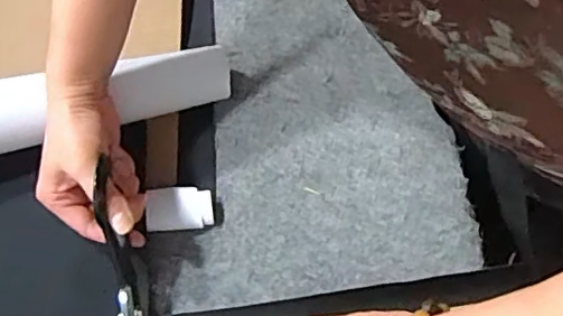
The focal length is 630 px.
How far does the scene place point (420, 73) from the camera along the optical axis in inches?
13.35

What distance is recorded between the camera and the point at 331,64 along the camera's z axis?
2.111 ft

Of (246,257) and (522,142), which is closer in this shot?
(522,142)

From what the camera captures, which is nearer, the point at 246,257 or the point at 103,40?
the point at 103,40

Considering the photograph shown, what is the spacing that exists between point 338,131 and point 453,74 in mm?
295

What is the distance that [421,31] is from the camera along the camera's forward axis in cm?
29.3

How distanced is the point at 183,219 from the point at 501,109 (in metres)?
0.33

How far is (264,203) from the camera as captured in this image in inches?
22.62

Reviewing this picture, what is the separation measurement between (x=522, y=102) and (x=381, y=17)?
0.07 metres

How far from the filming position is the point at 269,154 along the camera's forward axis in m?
0.60

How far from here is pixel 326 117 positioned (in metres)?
0.61

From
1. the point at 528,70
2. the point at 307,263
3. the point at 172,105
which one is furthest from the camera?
the point at 172,105

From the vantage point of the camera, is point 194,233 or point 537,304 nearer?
point 537,304

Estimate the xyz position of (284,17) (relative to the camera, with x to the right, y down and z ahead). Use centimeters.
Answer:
(0.4, -15.1, 68.0)

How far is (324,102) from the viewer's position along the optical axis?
62.0 centimetres

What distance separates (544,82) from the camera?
252 millimetres

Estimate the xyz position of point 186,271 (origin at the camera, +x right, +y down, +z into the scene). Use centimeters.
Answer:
(-8.2, 9.9, 54.6)

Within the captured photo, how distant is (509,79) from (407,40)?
5.6 centimetres

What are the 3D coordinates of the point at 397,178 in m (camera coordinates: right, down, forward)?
(0.105, 0.019, 0.572)

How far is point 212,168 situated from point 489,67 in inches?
14.01

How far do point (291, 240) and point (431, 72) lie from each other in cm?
26.5

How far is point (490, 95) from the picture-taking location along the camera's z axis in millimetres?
299

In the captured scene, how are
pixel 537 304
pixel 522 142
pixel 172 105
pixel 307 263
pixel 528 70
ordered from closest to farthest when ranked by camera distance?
pixel 528 70 < pixel 522 142 < pixel 537 304 < pixel 307 263 < pixel 172 105
